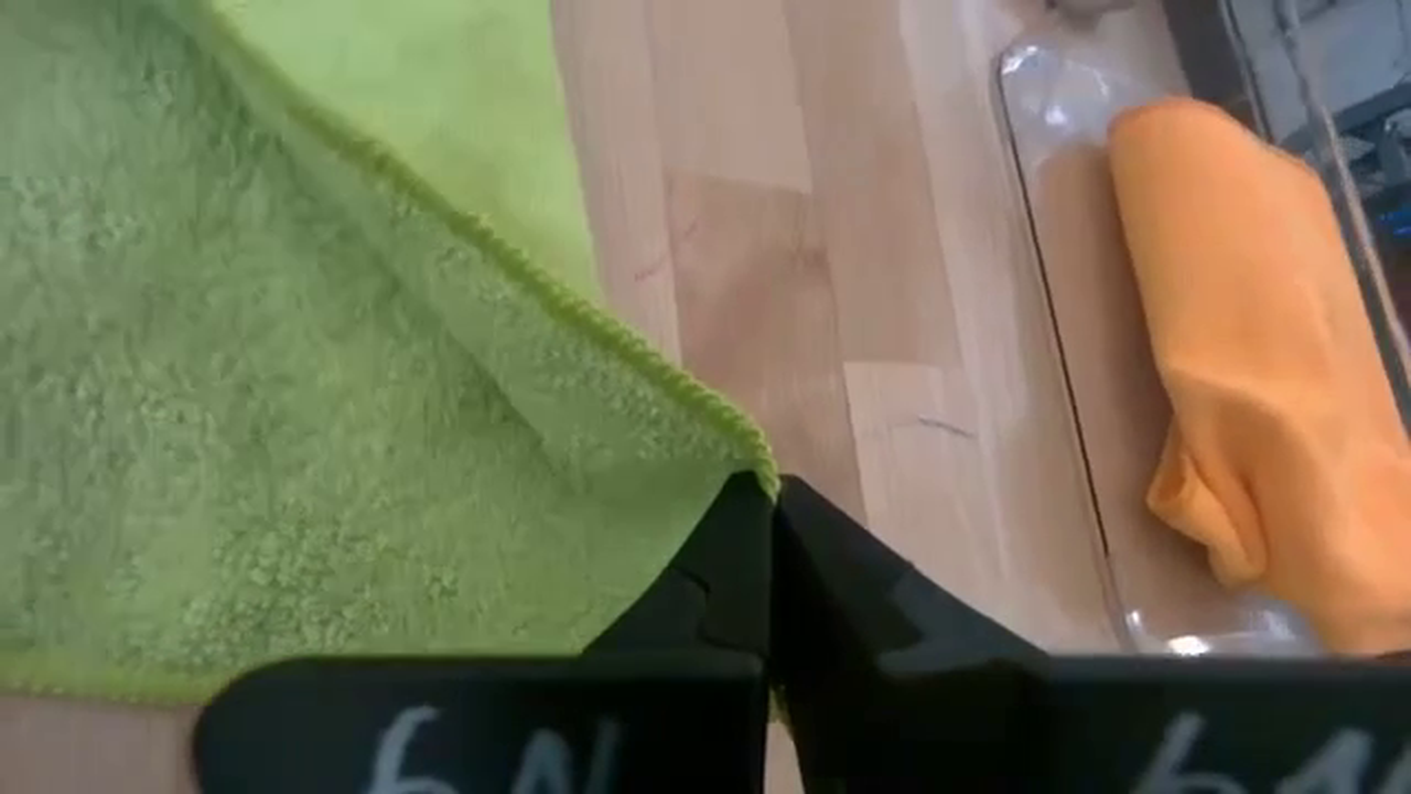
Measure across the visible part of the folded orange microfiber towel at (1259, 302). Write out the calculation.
Physical size ≈ 16.1 cm
Endpoints: (1239, 124), (1294, 608)
Size in the image = sqrt((1294 - 1239)^2 + (608 - 124)^2) = 487 px
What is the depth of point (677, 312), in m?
0.165
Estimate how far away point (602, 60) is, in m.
0.173
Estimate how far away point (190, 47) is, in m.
0.121
